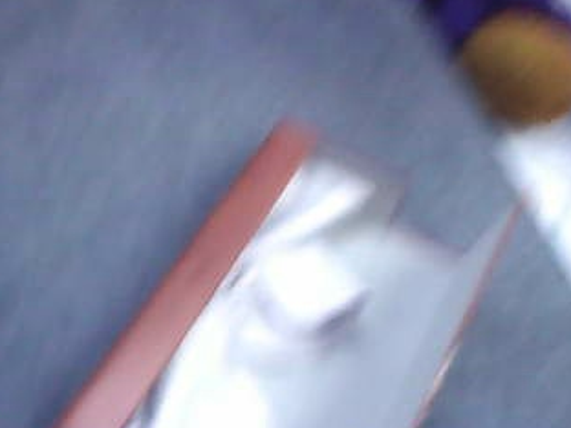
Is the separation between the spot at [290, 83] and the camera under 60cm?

Yes.

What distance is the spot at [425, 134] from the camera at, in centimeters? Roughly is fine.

Roughly 41cm.

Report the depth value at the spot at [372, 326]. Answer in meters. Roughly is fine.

That's 0.32m.

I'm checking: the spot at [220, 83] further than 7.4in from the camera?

Yes.

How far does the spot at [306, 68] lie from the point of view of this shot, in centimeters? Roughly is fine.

Roughly 41cm from the viewpoint.

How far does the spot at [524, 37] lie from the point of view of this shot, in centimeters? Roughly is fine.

Looks like 46cm.

